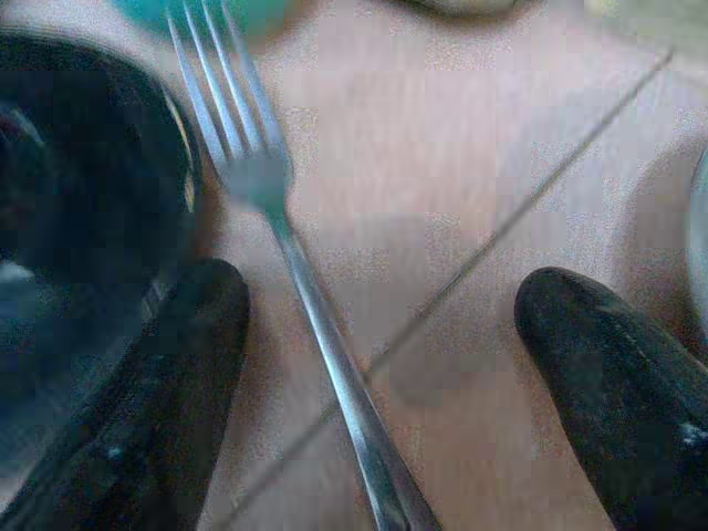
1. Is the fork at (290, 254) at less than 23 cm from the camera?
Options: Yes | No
Yes
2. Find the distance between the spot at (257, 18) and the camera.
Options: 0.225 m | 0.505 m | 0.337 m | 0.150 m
0.150 m
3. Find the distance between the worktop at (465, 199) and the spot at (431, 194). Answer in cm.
1.0 cm.
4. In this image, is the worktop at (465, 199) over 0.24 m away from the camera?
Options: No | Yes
No
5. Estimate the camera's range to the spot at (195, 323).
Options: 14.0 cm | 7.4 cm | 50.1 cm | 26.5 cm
7.4 cm
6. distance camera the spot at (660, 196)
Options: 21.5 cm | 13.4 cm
13.4 cm
